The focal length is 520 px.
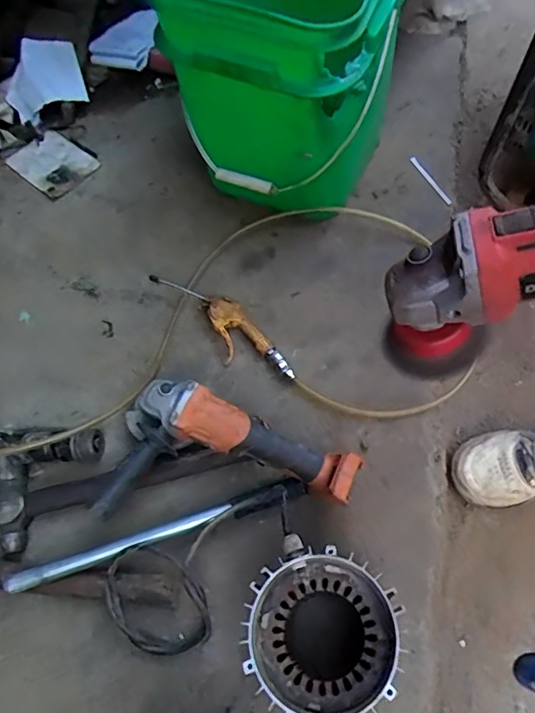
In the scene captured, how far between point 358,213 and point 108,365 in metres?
0.44

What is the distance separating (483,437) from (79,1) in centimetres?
77.3

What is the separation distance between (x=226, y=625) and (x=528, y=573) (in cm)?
40.7

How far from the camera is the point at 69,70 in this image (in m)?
0.69

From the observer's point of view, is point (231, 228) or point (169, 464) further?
point (231, 228)

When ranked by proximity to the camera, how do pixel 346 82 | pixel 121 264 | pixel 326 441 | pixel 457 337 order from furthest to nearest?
pixel 121 264
pixel 326 441
pixel 346 82
pixel 457 337

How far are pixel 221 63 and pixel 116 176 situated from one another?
0.879 ft

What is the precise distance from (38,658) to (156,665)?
126mm

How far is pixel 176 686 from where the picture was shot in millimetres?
546

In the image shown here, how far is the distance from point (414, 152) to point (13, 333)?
0.66 m

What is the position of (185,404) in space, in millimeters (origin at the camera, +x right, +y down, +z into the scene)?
(-95, 56, 600)

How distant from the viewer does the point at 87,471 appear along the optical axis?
66.3cm

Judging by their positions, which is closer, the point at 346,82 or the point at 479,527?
the point at 346,82

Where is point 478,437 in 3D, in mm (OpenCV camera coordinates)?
(305, 117, 740)

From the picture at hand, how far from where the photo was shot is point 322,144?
26.39 inches

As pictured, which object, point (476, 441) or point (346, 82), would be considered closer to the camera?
point (346, 82)

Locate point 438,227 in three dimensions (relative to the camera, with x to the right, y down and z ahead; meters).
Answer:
(0.262, -0.198, 0.788)

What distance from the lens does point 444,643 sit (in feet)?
2.09

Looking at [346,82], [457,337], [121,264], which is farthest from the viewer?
[121,264]

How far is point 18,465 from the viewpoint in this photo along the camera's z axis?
0.61m

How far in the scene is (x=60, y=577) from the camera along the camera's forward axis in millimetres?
565

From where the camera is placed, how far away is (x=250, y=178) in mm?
719

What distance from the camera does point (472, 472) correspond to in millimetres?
690
